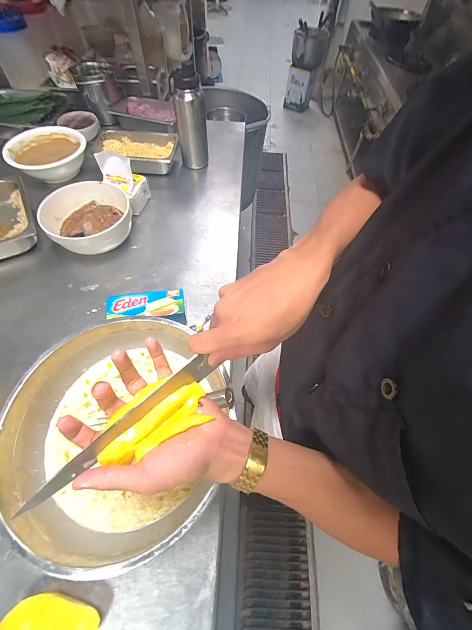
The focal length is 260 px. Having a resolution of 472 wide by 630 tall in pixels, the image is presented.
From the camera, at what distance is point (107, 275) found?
632 mm

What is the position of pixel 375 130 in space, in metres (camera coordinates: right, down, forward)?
(0.828, -1.089, 1.546)

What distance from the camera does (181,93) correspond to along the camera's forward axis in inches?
26.96

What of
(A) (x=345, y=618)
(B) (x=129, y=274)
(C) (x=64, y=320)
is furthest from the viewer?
(A) (x=345, y=618)

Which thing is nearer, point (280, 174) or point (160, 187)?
point (160, 187)

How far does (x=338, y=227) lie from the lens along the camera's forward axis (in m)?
0.285

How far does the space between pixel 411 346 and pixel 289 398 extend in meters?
0.194

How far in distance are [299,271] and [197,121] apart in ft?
2.360

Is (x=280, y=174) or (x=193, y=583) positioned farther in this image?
(x=280, y=174)

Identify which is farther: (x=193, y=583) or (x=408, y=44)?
(x=408, y=44)

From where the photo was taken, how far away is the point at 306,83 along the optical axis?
216.6cm

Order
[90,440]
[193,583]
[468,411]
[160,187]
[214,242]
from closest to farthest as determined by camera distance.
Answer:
[468,411]
[90,440]
[193,583]
[214,242]
[160,187]

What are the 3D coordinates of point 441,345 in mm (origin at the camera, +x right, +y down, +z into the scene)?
(127, 19, 161)

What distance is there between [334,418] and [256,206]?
1.887 meters

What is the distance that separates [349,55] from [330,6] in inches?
11.52

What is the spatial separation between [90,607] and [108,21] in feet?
5.709

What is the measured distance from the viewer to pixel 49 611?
1.047 feet

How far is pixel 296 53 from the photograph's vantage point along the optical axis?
181.3cm

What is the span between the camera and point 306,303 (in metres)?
0.245

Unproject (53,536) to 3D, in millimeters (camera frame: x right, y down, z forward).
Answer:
(-216, 261, 308)

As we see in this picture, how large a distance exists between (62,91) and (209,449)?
132.5cm

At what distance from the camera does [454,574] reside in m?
0.174

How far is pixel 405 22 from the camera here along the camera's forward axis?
170.8 cm
